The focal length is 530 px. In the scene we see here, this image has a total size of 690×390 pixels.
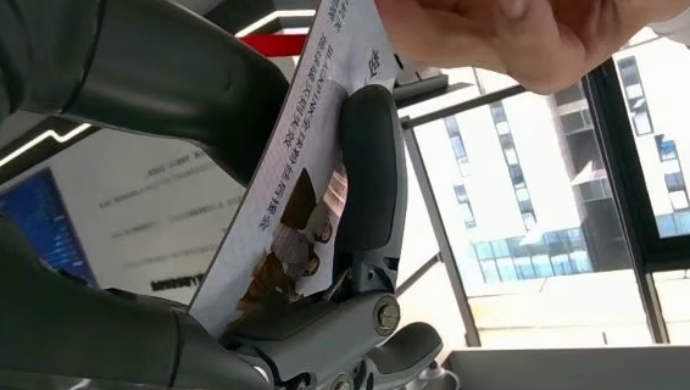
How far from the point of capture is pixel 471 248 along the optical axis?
4.524m

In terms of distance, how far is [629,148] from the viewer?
358.5 centimetres

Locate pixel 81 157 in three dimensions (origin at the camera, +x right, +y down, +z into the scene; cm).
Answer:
(-253.7, -35.8, 502.5)

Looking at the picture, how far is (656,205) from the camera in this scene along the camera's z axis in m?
3.581

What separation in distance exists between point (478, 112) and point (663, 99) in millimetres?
1291

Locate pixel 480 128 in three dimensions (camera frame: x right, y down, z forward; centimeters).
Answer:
(109.3, -53.4, 423.3)

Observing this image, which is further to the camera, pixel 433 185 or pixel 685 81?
pixel 433 185

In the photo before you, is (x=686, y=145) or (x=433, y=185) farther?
(x=433, y=185)

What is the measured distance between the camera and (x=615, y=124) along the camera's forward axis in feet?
11.806

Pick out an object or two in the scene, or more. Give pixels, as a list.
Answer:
- card (298, 168)

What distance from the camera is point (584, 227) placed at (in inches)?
156.24

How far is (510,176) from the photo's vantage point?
4.193 m

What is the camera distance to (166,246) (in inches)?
180.74

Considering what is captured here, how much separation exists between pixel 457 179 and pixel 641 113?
1.455m

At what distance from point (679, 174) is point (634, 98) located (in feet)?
1.937

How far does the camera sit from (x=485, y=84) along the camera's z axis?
414.4 centimetres

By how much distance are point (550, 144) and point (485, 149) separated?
19.85 inches
